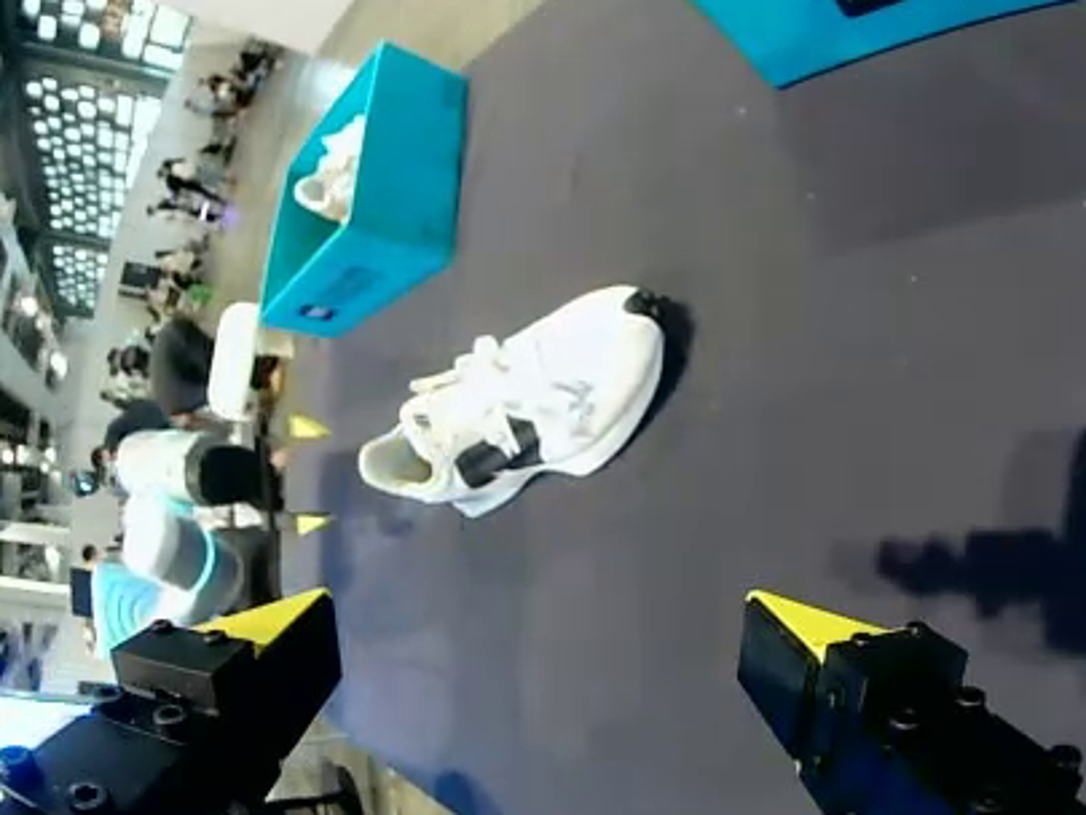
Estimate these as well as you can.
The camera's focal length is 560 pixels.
Does the white sneaker at pixel <521, 395> have a width larger than 8.1 cm?
yes
Depth estimate for the beige sneaker at pixel <333, 175>, please. Give it in cm.
74.9 cm
